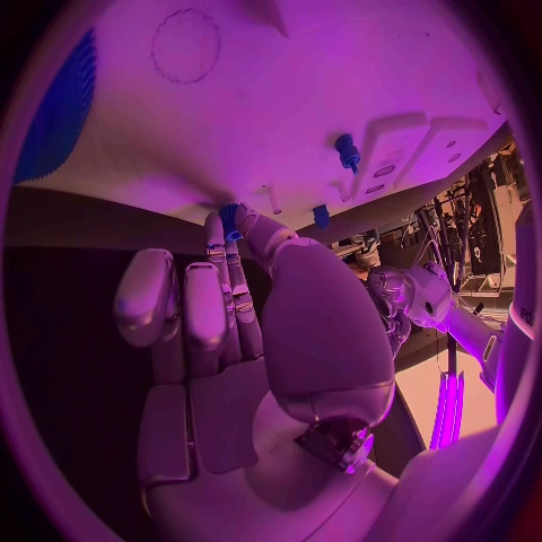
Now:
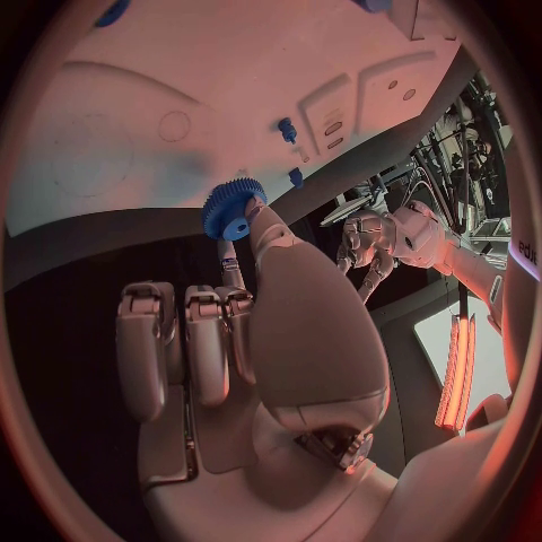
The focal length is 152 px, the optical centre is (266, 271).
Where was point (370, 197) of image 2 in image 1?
[363, 245]
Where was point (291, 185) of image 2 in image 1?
[311, 223]
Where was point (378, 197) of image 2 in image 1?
[372, 247]
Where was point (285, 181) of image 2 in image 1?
[308, 216]
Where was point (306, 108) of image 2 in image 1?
[379, 134]
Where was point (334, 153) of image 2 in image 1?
[366, 198]
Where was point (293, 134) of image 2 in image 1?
[355, 160]
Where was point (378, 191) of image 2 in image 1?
[373, 241]
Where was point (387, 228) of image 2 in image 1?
[407, 288]
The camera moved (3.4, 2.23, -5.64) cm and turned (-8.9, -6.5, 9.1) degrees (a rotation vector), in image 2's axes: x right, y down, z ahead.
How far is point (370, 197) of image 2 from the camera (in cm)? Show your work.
Match in image 1: (363, 245)
Lens distortion: too large to triangulate
Depth by eye ≈ 123.9 cm
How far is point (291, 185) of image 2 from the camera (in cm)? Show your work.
Match in image 1: (311, 223)
Lens distortion: too large to triangulate
Depth by eye ≈ 28.2 cm
